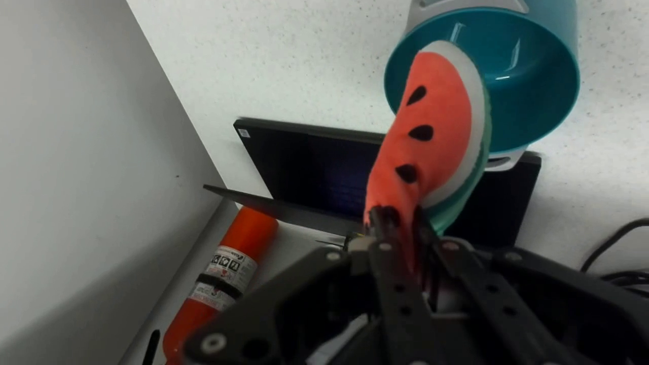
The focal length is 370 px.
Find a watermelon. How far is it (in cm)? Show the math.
Position in the image: (439, 114)
Endpoints: (384, 139), (480, 175)
Span in the image = √((480 - 384)² + (175 - 139)²) = 103 px
Real span ≈ 4.7 cm
Depth = focal length × real span / span in the image = 370 × 4.7 / 103 = 16.9 cm
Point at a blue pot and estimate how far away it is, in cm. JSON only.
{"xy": [534, 97], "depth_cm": 25.9}
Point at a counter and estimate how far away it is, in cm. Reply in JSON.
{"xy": [314, 70], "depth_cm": 37.9}
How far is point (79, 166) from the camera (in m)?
0.480
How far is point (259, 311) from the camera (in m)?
0.095
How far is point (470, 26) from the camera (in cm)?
26.7
